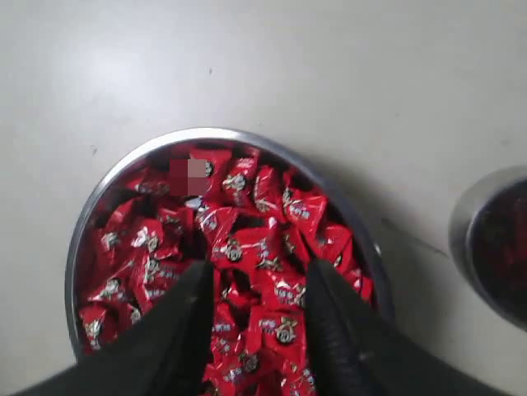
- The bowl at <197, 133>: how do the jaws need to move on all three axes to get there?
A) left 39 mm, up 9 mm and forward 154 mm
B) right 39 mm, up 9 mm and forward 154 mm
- A)
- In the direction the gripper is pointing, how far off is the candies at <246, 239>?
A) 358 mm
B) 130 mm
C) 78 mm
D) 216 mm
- B)
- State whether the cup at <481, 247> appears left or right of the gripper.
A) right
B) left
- A)
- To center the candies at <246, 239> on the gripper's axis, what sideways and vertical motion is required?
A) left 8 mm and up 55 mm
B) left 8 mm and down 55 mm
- B)
